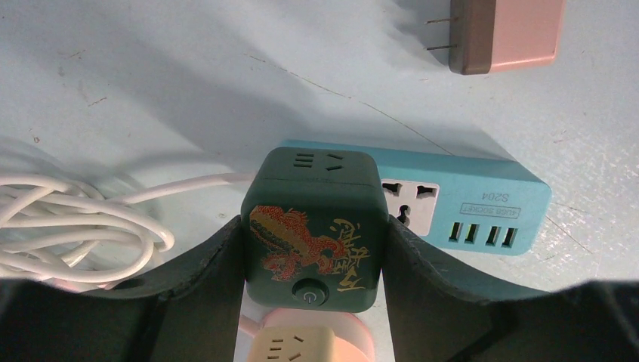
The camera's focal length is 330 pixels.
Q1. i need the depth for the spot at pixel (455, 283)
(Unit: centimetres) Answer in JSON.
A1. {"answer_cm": 7.2}

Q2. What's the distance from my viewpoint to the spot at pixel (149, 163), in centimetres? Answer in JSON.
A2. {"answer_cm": 22.0}

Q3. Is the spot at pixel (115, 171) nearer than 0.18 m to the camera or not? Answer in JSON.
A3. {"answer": false}

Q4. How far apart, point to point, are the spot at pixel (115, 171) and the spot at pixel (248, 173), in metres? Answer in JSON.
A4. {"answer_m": 0.096}

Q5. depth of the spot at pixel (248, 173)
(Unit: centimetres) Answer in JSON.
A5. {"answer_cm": 21.7}

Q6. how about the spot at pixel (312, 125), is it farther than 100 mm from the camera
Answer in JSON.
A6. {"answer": true}

